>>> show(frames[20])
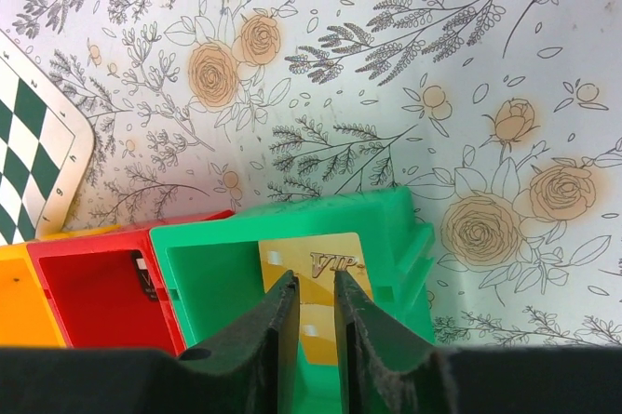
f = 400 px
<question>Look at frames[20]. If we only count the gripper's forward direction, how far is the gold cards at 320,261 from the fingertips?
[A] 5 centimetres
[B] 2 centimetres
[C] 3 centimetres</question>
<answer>A</answer>
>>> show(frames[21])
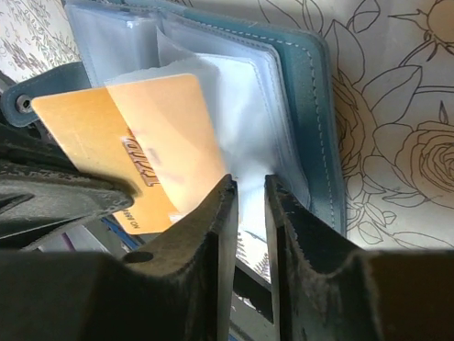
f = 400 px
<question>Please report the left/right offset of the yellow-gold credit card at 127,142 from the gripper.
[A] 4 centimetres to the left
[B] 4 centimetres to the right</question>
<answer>A</answer>
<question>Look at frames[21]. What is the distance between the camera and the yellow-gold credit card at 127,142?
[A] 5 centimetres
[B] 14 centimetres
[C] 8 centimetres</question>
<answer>B</answer>
